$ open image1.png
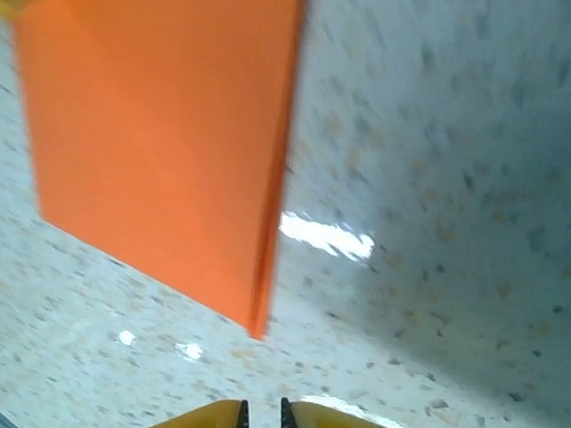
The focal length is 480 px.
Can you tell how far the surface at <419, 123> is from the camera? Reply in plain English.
About 3 in.
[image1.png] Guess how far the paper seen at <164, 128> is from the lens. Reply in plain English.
It's roughly 5 in from the lens.
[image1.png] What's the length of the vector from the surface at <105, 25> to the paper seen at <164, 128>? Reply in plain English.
Straight line: 1 in.
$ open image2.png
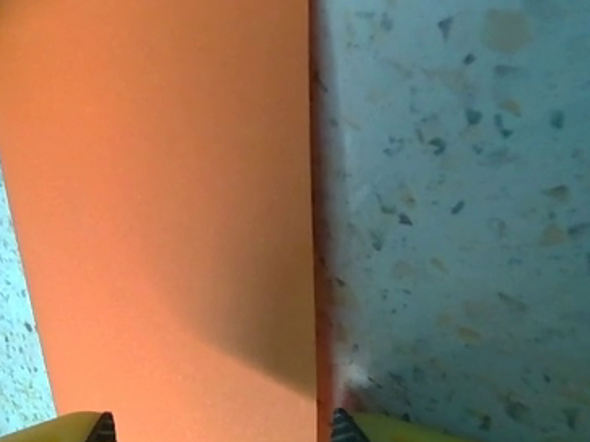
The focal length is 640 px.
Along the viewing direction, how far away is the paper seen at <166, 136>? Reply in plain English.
Estimated at 4 in.
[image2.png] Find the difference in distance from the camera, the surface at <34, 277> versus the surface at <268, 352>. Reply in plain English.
That's about 2 in.
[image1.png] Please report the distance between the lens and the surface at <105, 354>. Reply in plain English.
Looks like 7 in.
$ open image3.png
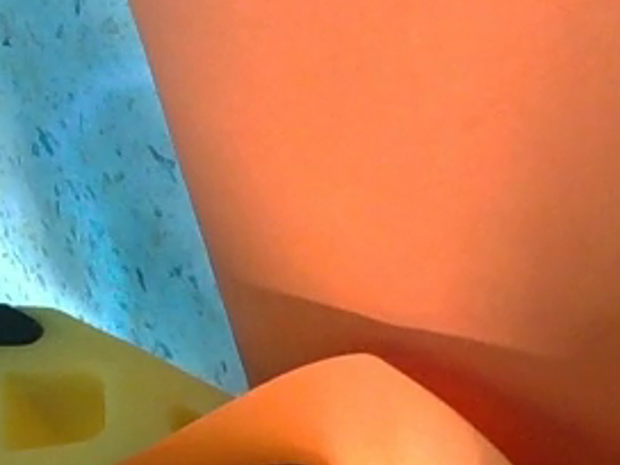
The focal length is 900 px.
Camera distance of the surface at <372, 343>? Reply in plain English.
Roughly 4 in from the viewpoint.
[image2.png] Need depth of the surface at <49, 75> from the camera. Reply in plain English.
5 in, roughly.
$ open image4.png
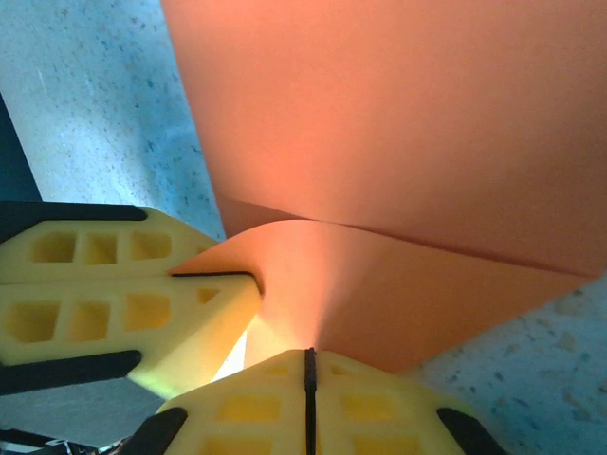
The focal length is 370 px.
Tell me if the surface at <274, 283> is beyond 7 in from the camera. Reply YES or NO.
NO
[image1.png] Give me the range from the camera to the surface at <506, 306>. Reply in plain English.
That's 3 in.
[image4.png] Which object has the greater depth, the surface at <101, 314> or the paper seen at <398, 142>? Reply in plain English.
That would be the surface at <101, 314>.
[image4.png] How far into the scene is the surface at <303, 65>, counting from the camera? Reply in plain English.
The camera is 3 in from the surface at <303, 65>.
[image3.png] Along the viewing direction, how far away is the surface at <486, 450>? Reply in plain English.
Maybe 3 in.
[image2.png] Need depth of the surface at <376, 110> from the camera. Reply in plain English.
Maybe 3 in.
